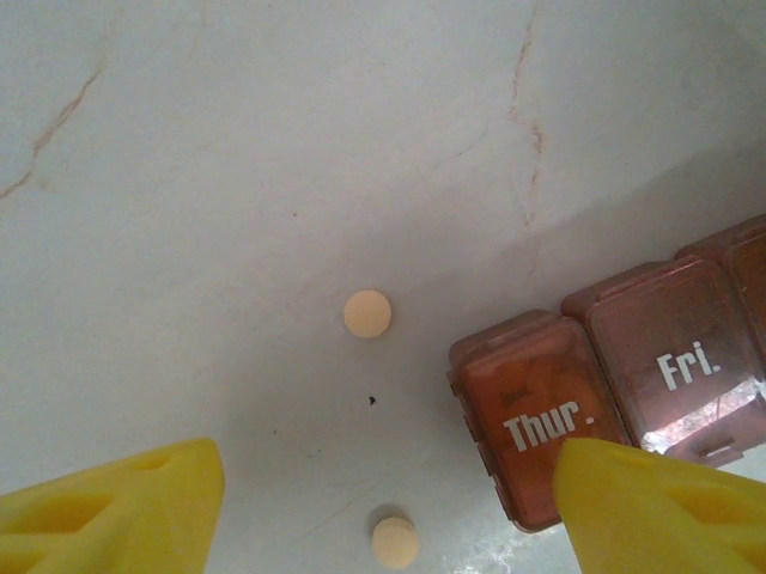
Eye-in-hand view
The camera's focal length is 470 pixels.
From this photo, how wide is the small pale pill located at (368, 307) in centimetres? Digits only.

1.1

